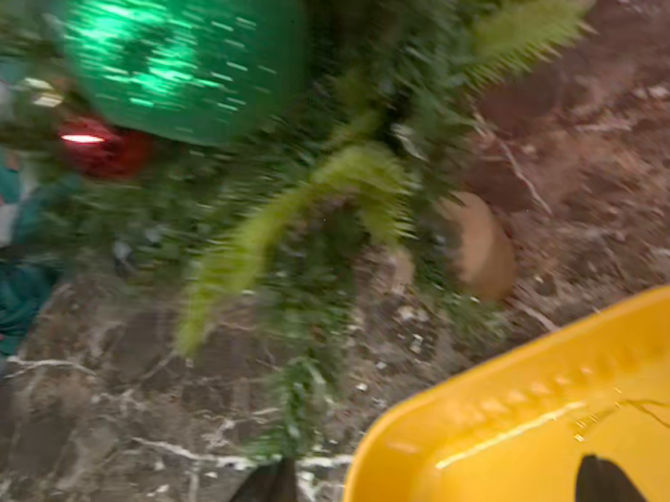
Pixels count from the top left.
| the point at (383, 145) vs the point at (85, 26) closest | The point at (85, 26) |
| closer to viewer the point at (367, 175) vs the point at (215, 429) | The point at (367, 175) |
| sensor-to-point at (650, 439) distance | 29 cm |
